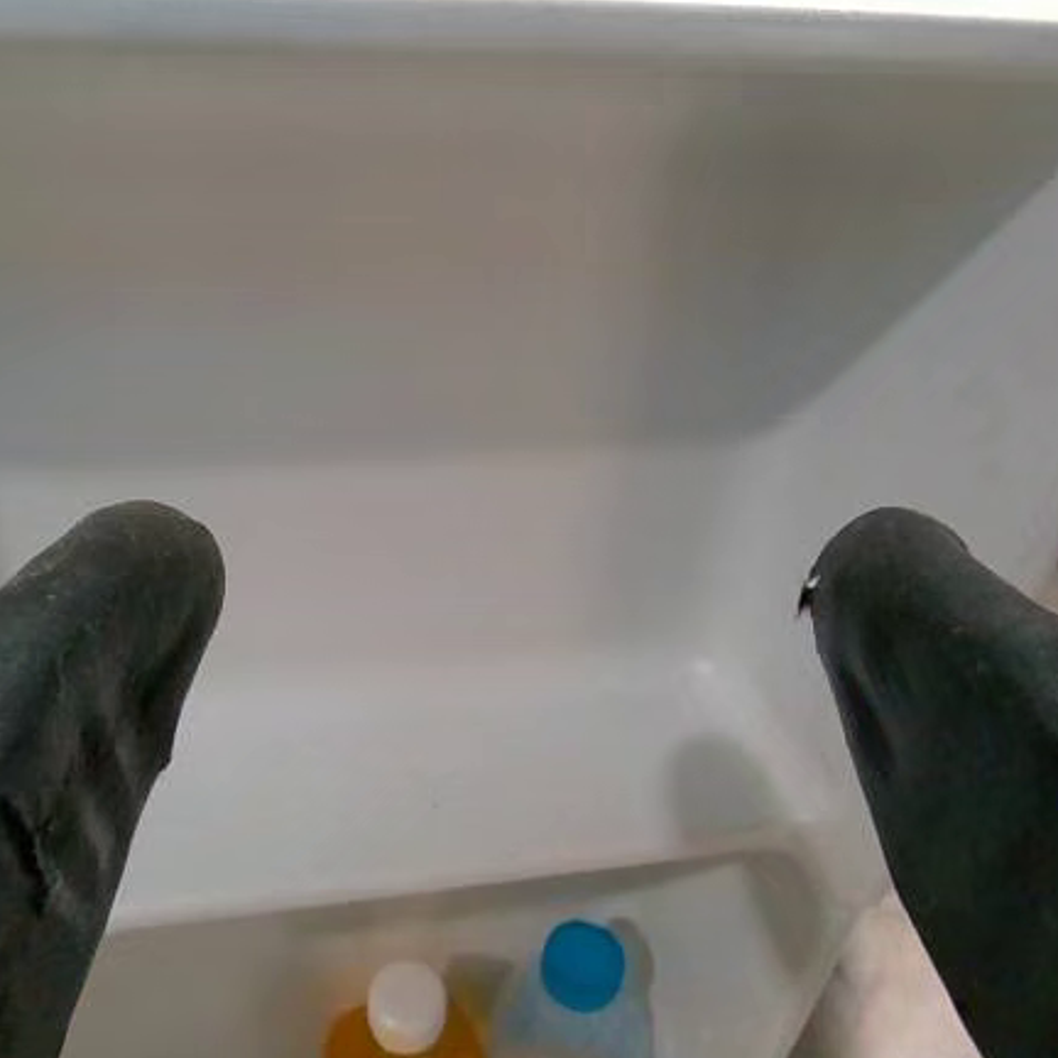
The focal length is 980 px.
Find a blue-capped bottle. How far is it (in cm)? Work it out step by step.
Position in the image: (571, 1020)
Edge pixels: (495, 1022), (650, 1022)
Size in pixels = 650 − 495 = 155 px
True size ≈ 5.9 cm
Distance = focal length × true size / size in pixels = 980 × 5.9 / 155 = 37.3 cm
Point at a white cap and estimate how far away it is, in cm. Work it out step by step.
Position in the image: (405, 990)
Edge pixels: (407, 963), (407, 1054)
Size in pixels = 1054 − 963 = 91 px
True size ≈ 3.2 cm
Distance = focal length × true size / size in pixels = 980 × 3.2 / 91 = 34.5 cm
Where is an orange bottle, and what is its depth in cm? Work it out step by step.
Position in the image: (405, 1056)
Edge pixels: (326, 1043), (478, 1043)
Size in pixels = 478 − 326 = 152 px
True size ≈ 6.2 cm
Distance = focal length × true size / size in pixels = 980 × 6.2 / 152 = 40.0 cm
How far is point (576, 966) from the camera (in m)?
0.362
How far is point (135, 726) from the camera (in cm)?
8.2
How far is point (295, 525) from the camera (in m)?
0.256
